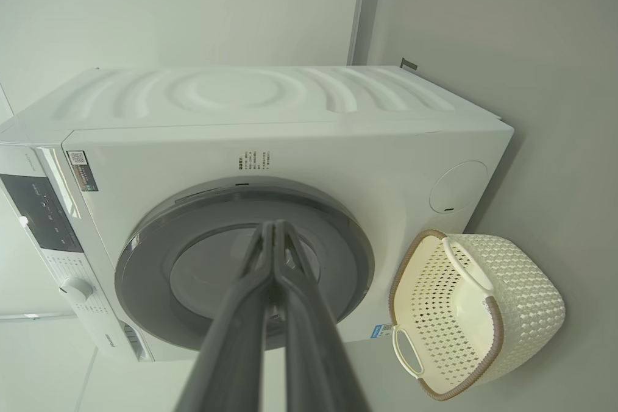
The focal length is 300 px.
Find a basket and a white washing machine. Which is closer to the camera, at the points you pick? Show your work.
Basket: at (458, 306), depth ≈ 64.7 cm
White washing machine: at (152, 159), depth ≈ 41.2 cm
Depths: 41.2 < 64.7
Closer: white washing machine
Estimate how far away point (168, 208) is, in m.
0.438
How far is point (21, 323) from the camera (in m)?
1.397
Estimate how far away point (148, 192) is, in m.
0.440
